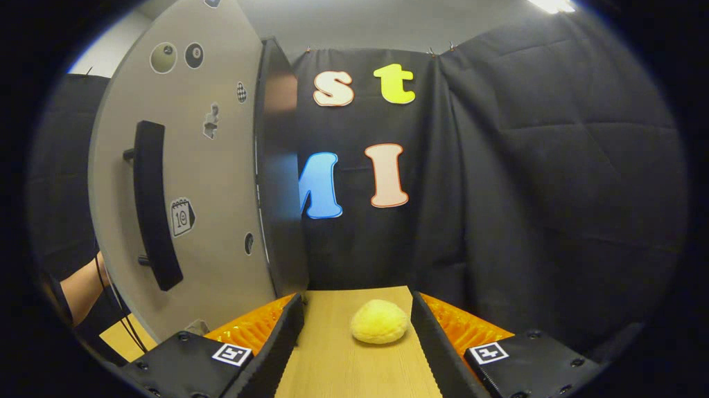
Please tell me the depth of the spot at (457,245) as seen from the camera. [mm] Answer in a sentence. The range from the camera to the spot at (457,245) is 887 mm.
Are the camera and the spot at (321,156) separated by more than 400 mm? yes
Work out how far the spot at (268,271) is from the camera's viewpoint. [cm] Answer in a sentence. The range from the camera to the spot at (268,271) is 42.2 cm.
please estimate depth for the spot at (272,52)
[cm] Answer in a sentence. The spot at (272,52) lies at roughly 39.5 cm from the camera.
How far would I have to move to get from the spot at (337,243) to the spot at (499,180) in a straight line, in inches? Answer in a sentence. The segment joining the spot at (337,243) and the spot at (499,180) has a length of 28.6 in.
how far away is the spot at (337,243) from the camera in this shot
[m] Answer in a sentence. In camera coordinates, the spot at (337,243) has a depth of 0.959 m.
